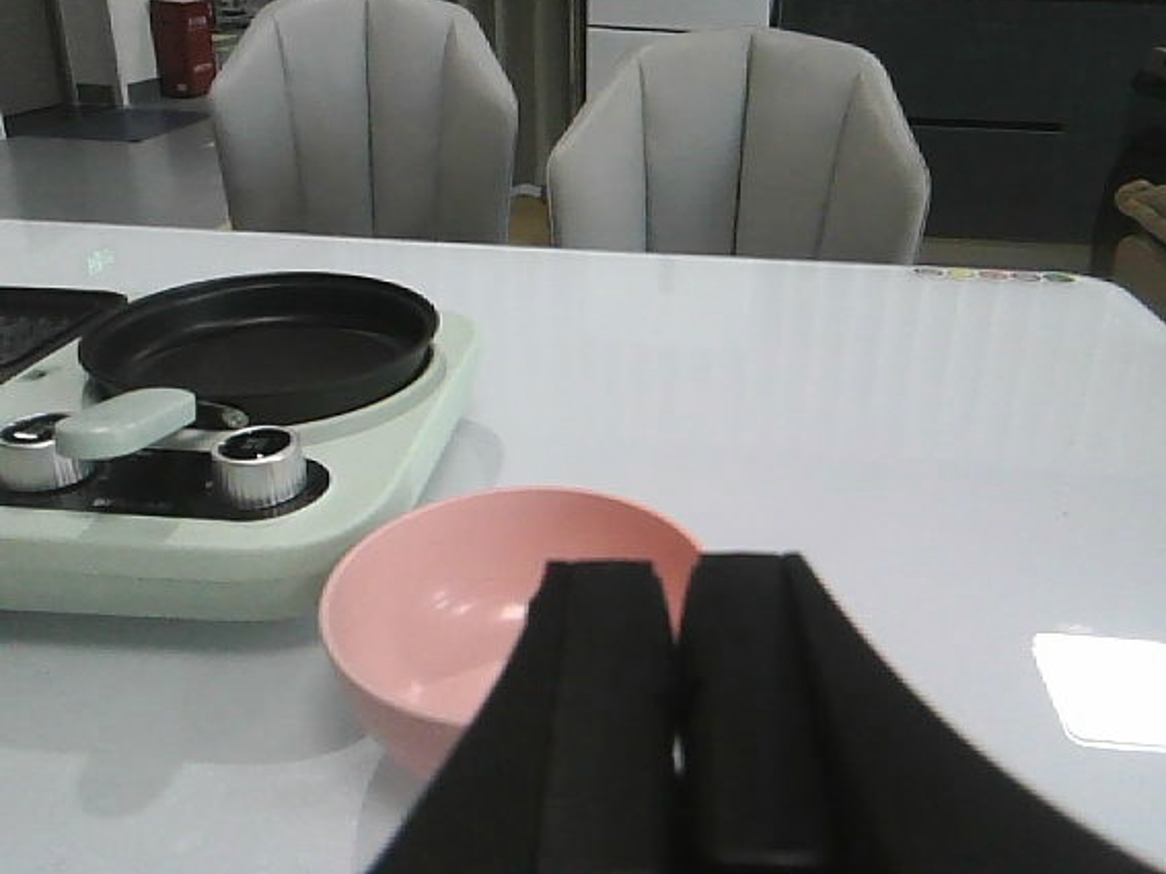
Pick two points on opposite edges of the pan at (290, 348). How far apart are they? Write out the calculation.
Physical size ≈ 15.8 cm
Edge pixels: (79, 356), (430, 343)
Apparent size = √((430 − 79)² + (356 − 343)²) = 351 px
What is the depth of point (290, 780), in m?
0.340
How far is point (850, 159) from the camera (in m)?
1.271
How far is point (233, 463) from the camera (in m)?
0.377
